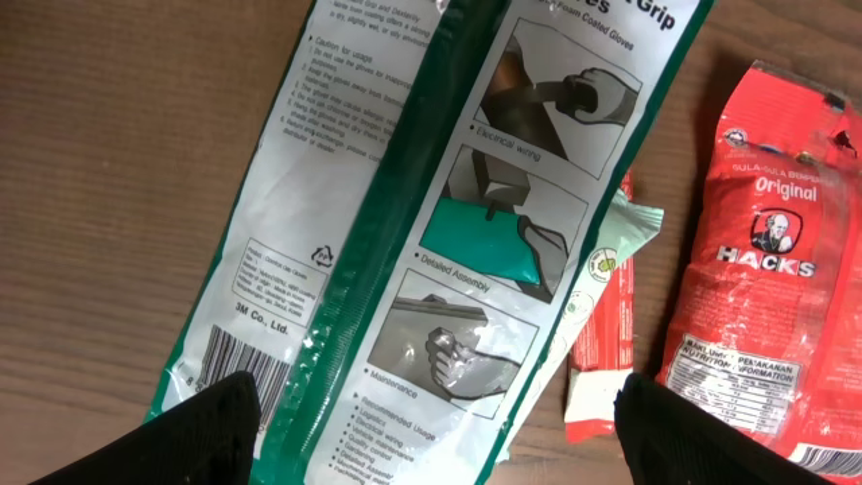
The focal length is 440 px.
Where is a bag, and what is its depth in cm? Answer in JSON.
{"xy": [536, 66], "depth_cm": 14.6}
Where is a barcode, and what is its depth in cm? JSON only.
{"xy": [232, 356], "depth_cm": 16.2}
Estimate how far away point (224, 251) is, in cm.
17.3
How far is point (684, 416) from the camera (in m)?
0.073
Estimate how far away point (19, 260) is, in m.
0.175
